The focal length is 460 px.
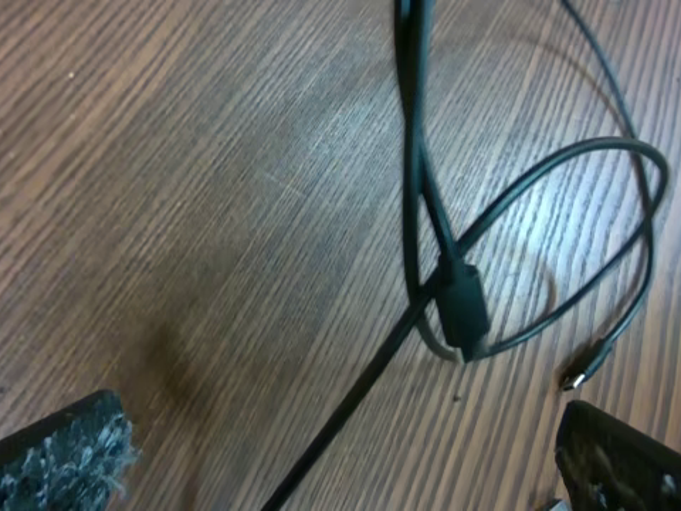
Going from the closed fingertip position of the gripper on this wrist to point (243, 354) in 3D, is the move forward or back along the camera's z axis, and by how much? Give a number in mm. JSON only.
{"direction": "forward", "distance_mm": 44}

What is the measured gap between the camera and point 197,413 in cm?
13.1

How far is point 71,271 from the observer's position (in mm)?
127

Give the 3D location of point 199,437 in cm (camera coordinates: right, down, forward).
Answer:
(-4.0, 5.1, 13.0)

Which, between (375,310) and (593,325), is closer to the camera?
(375,310)

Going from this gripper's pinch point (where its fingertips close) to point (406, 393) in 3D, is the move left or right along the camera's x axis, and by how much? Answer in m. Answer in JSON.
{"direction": "right", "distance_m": 0.022}

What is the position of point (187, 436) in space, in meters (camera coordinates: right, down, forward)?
(-0.043, 0.051, 0.129)

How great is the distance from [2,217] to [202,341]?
0.062m

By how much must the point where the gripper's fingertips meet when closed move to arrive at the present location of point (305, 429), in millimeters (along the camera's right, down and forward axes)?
(-11, 19, 46)

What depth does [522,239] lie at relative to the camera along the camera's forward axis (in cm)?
19.0

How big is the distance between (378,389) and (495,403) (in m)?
0.049

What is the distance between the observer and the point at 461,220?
18.0 centimetres

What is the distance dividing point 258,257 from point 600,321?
151 millimetres

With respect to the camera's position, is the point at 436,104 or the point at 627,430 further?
the point at 436,104

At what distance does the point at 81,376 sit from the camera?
0.122 m

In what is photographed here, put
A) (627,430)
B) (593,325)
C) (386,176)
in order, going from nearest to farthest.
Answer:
(627,430)
(386,176)
(593,325)

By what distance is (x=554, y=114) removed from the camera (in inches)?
8.38

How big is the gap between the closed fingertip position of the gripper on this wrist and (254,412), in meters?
0.051

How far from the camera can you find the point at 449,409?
0.161 metres

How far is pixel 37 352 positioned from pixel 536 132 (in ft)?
0.673

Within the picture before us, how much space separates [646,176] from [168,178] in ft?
0.747

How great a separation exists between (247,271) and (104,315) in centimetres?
4.2

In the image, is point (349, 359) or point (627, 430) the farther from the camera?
point (349, 359)

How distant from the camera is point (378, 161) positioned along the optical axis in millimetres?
171

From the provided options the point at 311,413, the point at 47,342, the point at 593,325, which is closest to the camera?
the point at 47,342

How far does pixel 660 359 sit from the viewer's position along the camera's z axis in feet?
0.681

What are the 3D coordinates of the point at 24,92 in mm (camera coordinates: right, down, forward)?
(-90, -46, 131)
